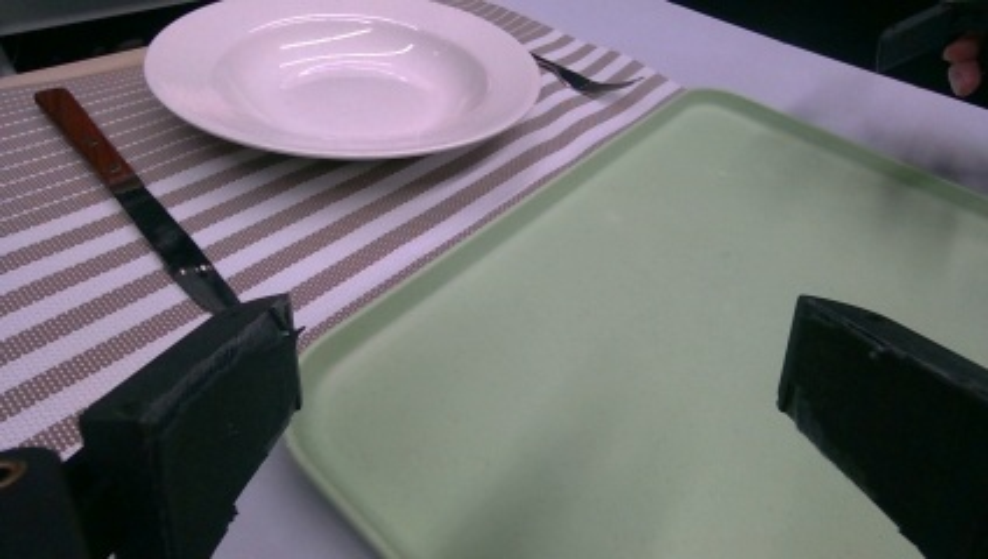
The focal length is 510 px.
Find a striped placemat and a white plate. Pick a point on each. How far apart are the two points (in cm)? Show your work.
Striped placemat: pixel (311, 227), depth ≈ 23.8 cm
White plate: pixel (313, 78), depth ≈ 32.1 cm
Difference in the image plane ≈ 10.8 cm
Depth difference = 32.1 − 23.8 = 8.3 cm
Straight-line distance = √(difference in the image plane² + depth difference²) = √(10.8² + 8.3²) = 13.6 cm
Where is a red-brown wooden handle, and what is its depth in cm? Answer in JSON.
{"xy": [57, 101], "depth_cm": 26.5}
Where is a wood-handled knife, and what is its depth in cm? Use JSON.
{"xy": [189, 269], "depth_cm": 21.1}
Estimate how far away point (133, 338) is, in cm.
18.7
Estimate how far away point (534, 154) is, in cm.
30.5
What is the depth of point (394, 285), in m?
0.204
